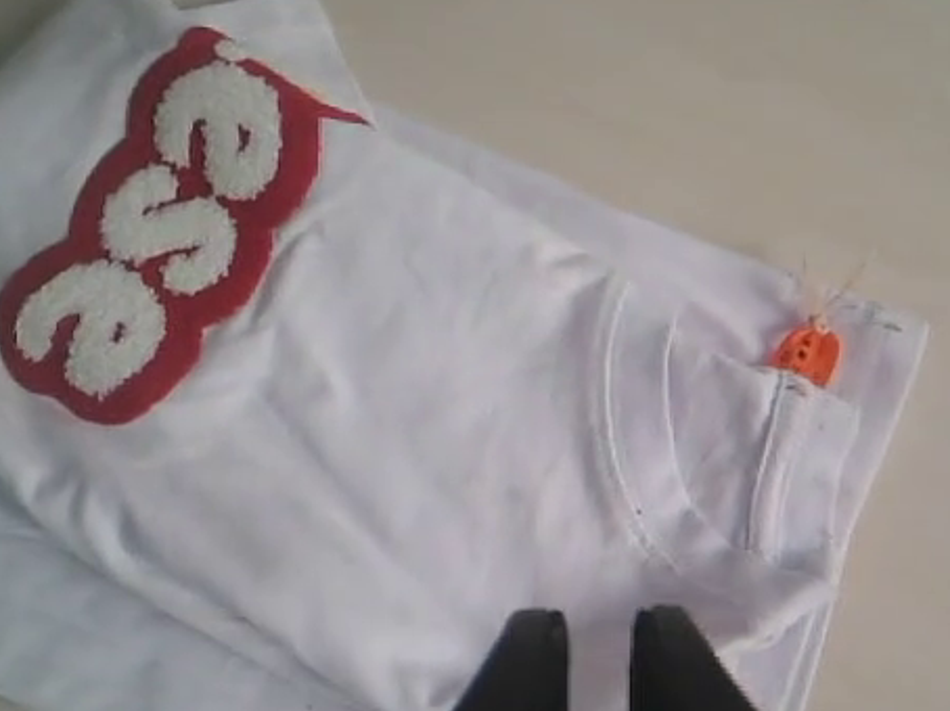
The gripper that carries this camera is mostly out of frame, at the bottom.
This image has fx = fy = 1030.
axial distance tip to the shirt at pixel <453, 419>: 8 inches.
